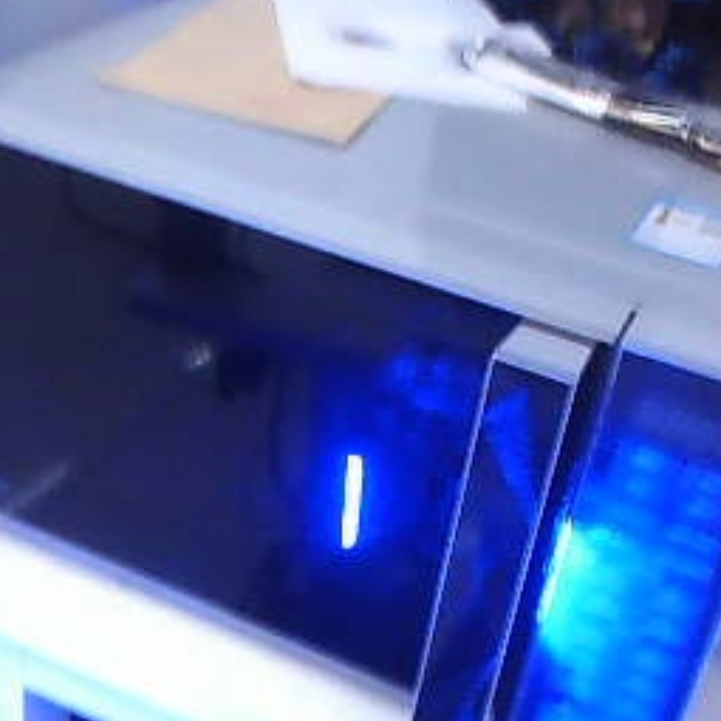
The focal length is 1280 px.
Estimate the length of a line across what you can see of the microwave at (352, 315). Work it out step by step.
Actual size ≈ 30.4 cm
Endpoints: (274, 638), (405, 102)
Size in pixels = √((405 − 274)² + (638 − 102)²) = 552 px
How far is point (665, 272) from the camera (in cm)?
58.6
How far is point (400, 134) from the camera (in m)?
0.68
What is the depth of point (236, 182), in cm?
61.4
